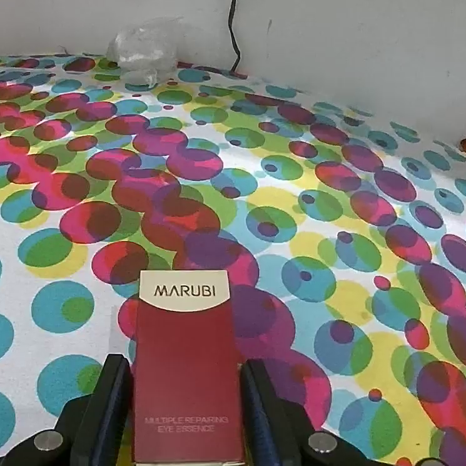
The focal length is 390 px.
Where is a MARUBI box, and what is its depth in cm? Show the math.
Location: (188, 378)
Opposite edges: (133, 376), (239, 375)
Size in pixels = √((239 − 133)² + (376 − 375)²) = 106 px
Actual size ≈ 2.7 cm
Distance = focal length × actual size / size in pixels = 390 × 2.7 / 106 = 9.9 cm
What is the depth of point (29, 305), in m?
0.129
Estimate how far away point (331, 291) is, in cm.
13.9
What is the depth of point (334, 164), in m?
0.193
